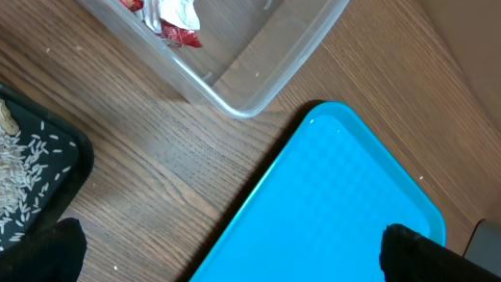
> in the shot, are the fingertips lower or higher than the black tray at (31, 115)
lower
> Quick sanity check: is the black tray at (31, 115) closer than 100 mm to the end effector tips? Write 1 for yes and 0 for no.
0
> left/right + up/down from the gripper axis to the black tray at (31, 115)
148 mm left / 21 mm down
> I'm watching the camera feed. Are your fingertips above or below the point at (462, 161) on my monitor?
below
